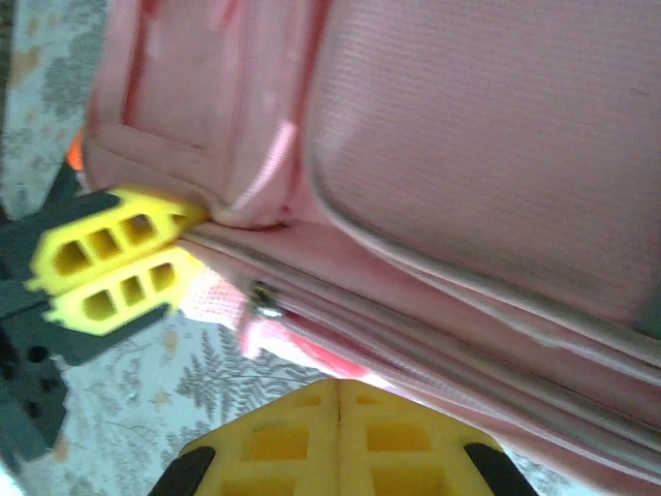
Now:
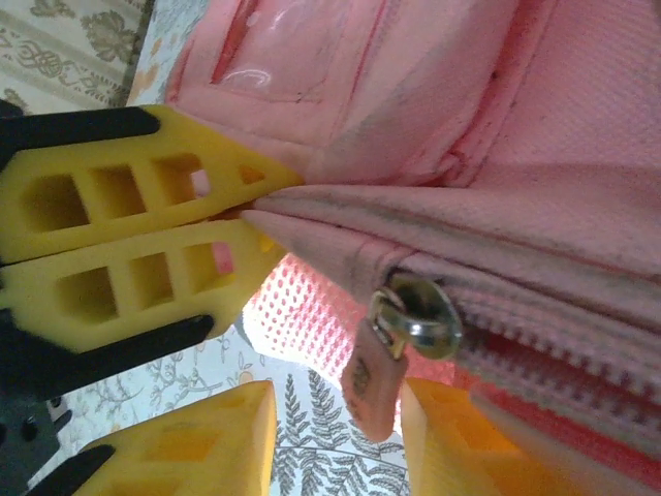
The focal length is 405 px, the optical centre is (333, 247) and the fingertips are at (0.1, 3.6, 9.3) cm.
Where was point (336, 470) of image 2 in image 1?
[243, 389]
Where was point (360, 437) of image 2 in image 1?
[258, 364]
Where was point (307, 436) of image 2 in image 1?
[221, 370]
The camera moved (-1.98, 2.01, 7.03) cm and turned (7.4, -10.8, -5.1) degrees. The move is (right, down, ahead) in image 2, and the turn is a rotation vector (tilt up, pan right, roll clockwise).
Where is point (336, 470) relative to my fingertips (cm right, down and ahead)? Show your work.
Same point in image 1: (243, 389)
Lens distortion: small
Corrected for the turn = (243, 389) rotated by (-7.4, 10.8, 5.1) degrees = (303, 440)
Disparity in x = 303 − 336 = -33 px
Pixels from centre = 303 − 333 = -30 px
Depth = (focal length × move right − pixels from centre × move ahead) / disparity = (405 × (-1.98) − (-30) × 7.03) / (-33) = (-801.9 − (-210.9)) / (-33) = -591 / (-33) = 17.9 cm
Right of the camera = (x − centre x) × depth / focal length = (336 − 333) × 17.9 / 405 = 0.1 cm
Down from the camera = (y − centre y) × depth / focal length = (470 − 247) × 17.9 / 405 = 9.9 cm
Offset = (right, down, depth) − fingertips = (0.1, 9.9, 17.9) − (0.1, 3.6, 9.3) = (0.0, 6.3, 8.6) cm
Between the fingers? no
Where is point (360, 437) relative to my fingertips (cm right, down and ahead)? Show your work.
Same point in image 1: (258, 364)
Lens distortion: small
Corrected for the turn = (258, 364) rotated by (-7.4, 10.8, 5.1) degrees = (321, 416)
Disparity in x = 321 − 360 = -39 px
Pixels from centre = 321 − 333 = -12 px
Depth = (focal length × move right − pixels from centre × move ahead) / disparity = (405 × (-1.98) − (-12) × 7.03) / (-39) = (-801.9 − (-84.36)) / (-39) = -717.54 / (-39) = 18.4 cm
Right of the camera = (x − centre x) × depth / focal length = (360 − 333) × 18.4 / 405 = 1.2 cm
Down from the camera = (y − centre y) × depth / focal length = (437 − 247) × 18.4 / 405 = 8.6 cm
Offset = (right, down, depth) − fingertips = (1.2, 8.6, 18.4) − (0.1, 3.6, 9.3) = (1.1, 5.0, 9.1) cm
Between the fingers? no
